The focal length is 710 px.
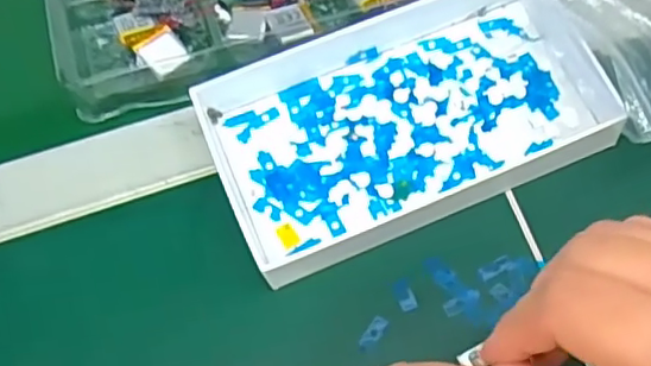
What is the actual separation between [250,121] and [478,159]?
11.2 centimetres

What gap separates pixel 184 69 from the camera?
37.9cm

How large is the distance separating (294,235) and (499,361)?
0.142 meters

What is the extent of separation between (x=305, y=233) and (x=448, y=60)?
0.114m

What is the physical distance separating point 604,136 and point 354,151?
0.373 feet

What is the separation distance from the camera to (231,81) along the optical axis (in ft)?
1.153

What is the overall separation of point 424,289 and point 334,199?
60mm

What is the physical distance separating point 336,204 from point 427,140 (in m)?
0.053

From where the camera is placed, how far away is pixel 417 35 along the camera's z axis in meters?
0.361

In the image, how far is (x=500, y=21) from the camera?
0.359 meters

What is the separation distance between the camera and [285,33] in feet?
1.236

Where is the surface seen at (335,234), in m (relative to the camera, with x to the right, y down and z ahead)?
(0.005, 0.024, 0.323)

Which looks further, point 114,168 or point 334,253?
point 114,168

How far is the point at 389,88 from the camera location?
1.150 feet

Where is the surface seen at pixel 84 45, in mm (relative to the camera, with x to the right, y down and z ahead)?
(-123, -70, 398)

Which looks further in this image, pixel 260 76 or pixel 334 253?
pixel 260 76

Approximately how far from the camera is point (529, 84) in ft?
1.119

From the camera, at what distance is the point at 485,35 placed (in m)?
0.358

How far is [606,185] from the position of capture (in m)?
0.336

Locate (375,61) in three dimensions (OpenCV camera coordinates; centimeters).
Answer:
(2.6, -6.0, 35.9)

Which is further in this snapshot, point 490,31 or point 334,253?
point 490,31
